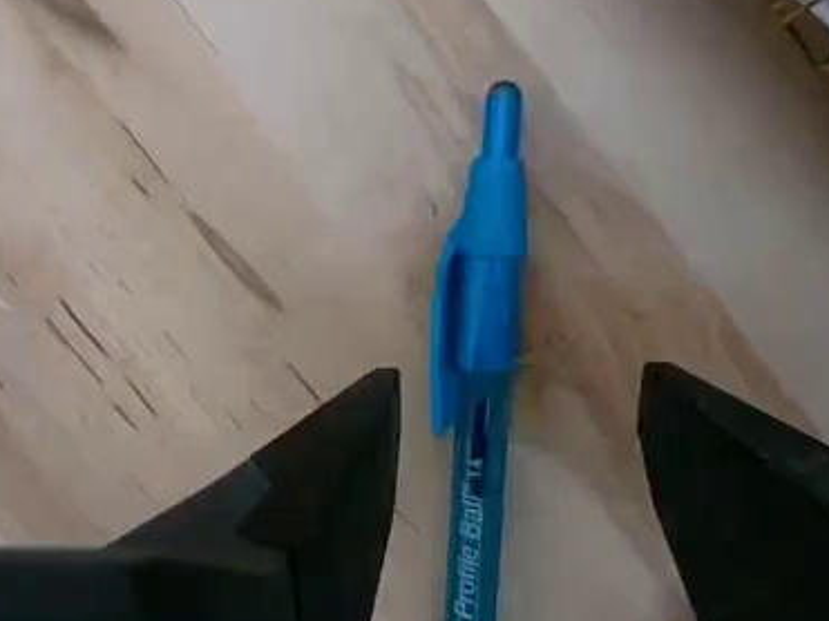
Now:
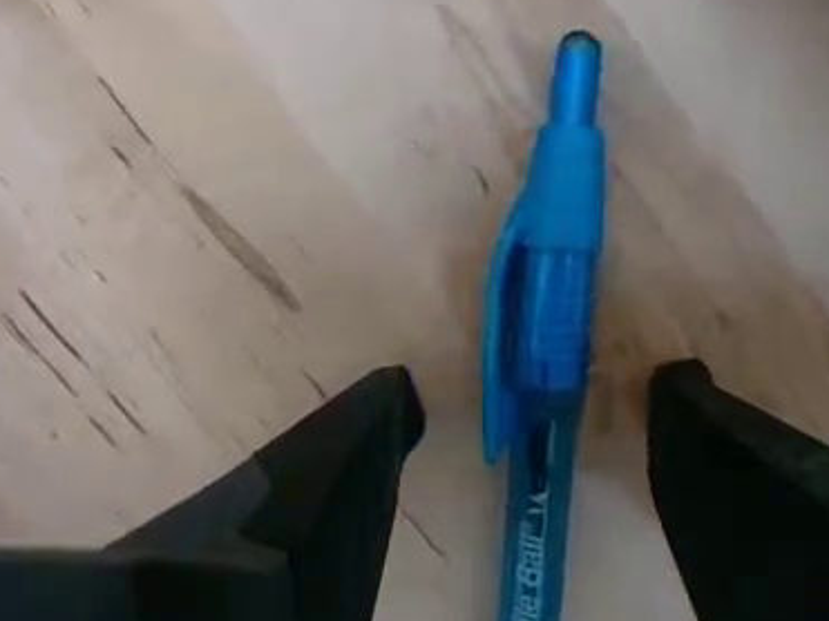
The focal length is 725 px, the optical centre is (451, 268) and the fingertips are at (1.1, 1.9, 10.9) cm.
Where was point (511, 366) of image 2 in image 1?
[453, 353]
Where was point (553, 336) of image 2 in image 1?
[487, 327]
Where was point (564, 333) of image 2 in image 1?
[495, 325]
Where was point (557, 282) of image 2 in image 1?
[489, 283]
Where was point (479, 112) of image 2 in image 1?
[429, 149]
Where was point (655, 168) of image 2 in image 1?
[574, 192]
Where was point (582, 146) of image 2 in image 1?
[508, 173]
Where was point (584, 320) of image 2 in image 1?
[511, 313]
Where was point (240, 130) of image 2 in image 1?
[236, 166]
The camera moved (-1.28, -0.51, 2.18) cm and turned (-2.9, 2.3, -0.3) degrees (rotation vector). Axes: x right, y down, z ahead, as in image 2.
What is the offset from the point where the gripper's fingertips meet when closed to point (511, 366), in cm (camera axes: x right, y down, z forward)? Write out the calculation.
Same point in image 1: (453, 353)
Lens distortion: small
With the camera's turn undone = (453, 353) rotated by (2.9, -2.3, 0.3) degrees = (424, 316)
Disparity in x = 424 - 511 = -87 px
Pixels from centre = 424 - 451 = -27 px
Depth = (focal length * move right - pixels from centre * move ahead) / disparity = (725 * (-1.28) - (-27) * 2.18) / (-87) = (-928 - (-58.86)) / (-87) = -869.14 / (-87) = 10.0 cm
Right of the camera = (x - centre x) * depth / focal length = (511 - 451) * 10.0 / 725 = 0.8 cm
Down from the camera = (y - centre y) * depth / focal length = (366 - 268) * 10.0 / 725 = 1.4 cm
Offset = (right, down, depth) - fingertips = (0.8, 1.4, 10.0) - (1.1, 1.9, 10.9) = (-0.3, -0.5, -0.9) cm
Would the fingertips close on that exact spot? yes
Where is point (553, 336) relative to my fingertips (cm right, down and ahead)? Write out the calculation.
Same point in image 1: (487, 327)
Lens distortion: small
With the camera's turn undone = (487, 327) rotated by (2.9, -2.3, 0.3) degrees = (458, 290)
Disparity in x = 458 - 553 = -95 px
Pixels from centre = 458 - 451 = 7 px
Depth = (focal length * move right - pixels from centre * move ahead) / disparity = (725 * (-1.28) - 7 * 2.18) / (-95) = (-928 - 15.26) / (-95) = -943.26 / (-95) = 9.9 cm
Right of the camera = (x - centre x) * depth / focal length = (553 - 451) * 9.9 / 725 = 1.4 cm
Down from the camera = (y - centre y) * depth / focal length = (336 - 268) * 9.9 / 725 = 0.9 cm
Offset = (right, down, depth) - fingertips = (1.4, 0.9, 9.9) - (1.1, 1.9, 10.9) = (0.3, -1.0, -1.0) cm
Would the fingertips close on that exact spot? maybe
